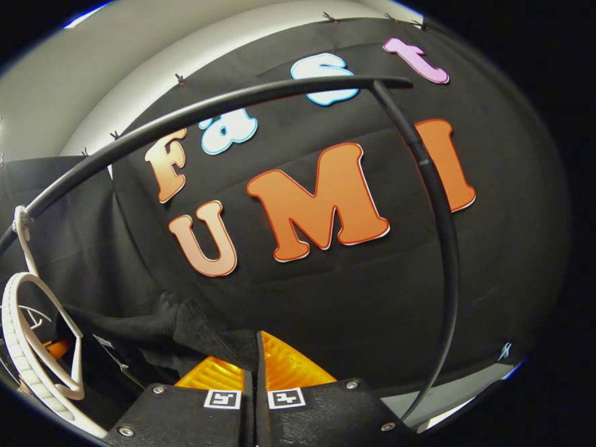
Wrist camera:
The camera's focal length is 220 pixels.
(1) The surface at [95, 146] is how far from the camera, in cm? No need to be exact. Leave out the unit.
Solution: 95
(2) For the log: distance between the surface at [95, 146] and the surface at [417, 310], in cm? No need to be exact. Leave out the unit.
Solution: 219
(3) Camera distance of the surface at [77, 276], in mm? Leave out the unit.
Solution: 599
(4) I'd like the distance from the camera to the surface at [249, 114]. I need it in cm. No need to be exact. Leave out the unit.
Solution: 68
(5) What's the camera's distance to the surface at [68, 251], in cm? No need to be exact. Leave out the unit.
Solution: 59
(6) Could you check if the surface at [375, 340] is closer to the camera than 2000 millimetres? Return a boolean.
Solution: True
